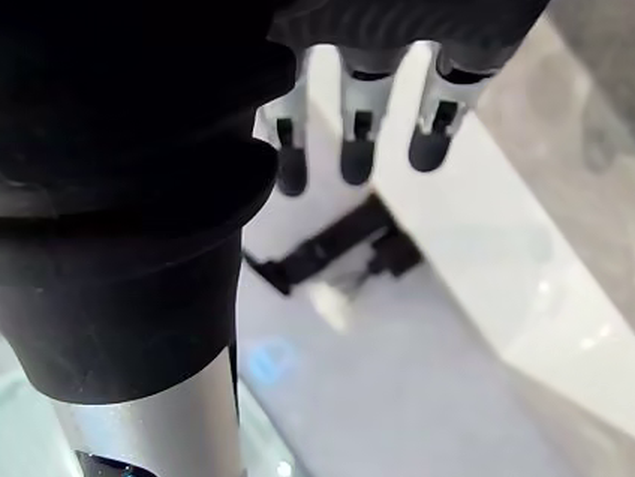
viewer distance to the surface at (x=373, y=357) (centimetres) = 62.8
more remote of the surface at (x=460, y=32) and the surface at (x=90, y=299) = surface at (x=460, y=32)
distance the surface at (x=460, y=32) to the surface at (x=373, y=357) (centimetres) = 58.5
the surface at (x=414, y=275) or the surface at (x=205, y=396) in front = surface at (x=205, y=396)
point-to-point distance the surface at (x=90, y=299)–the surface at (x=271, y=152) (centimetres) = 3.1
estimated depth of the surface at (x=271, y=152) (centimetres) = 6.6
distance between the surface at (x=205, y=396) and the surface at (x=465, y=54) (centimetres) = 8.0
